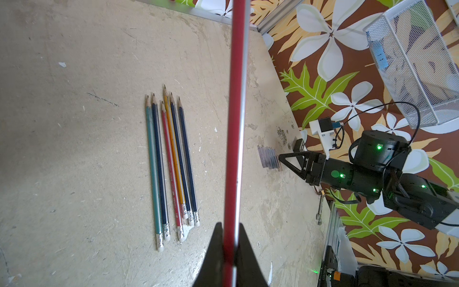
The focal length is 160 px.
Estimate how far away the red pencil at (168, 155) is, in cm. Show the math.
Physical size ≈ 18.4 cm
Opposite edges: (161, 102), (181, 241)
Size in pixels = √((181 - 161)² + (241 - 102)²) = 140 px
Distance from the camera = focal length × physical size / size in pixels = 160 × 18.4 / 140 = 21.0 cm
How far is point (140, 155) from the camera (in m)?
0.204
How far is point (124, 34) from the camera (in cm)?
22.8
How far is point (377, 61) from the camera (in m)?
0.412
